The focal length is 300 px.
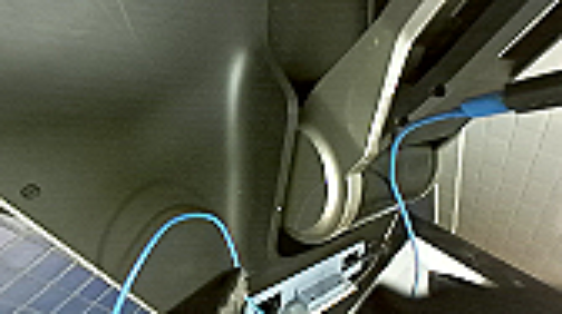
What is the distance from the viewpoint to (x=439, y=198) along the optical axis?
1530 mm

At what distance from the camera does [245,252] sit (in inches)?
12.18

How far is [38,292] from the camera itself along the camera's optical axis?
20.33 inches

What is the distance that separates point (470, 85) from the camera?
19.7cm

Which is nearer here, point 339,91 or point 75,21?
point 75,21

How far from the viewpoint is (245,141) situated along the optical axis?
268mm

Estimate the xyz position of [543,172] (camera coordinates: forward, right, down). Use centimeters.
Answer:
(101.9, 91.0, 2.3)

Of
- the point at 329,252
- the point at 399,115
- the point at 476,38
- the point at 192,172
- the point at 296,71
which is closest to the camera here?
the point at 476,38

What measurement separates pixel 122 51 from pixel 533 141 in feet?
3.998

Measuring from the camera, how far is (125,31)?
19.5cm

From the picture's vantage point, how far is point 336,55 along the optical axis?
35.2 centimetres

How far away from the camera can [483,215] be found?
137.5cm

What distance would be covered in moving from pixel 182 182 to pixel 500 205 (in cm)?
144.7

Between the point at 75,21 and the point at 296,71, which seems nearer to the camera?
the point at 75,21

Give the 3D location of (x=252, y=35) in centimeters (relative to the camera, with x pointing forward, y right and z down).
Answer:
(24.9, -2.0, -10.8)

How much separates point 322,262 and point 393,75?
0.278 meters

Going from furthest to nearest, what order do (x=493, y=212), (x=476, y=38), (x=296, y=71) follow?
(x=493, y=212) > (x=296, y=71) > (x=476, y=38)

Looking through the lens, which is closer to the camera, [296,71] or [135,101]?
[135,101]

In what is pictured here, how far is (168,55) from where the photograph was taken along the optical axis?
0.215 metres

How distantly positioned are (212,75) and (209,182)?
0.299 feet

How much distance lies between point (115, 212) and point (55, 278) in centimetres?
44.1

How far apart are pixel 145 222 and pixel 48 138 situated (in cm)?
8.9

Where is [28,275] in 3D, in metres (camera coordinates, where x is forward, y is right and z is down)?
(0.494, -0.411, 0.183)
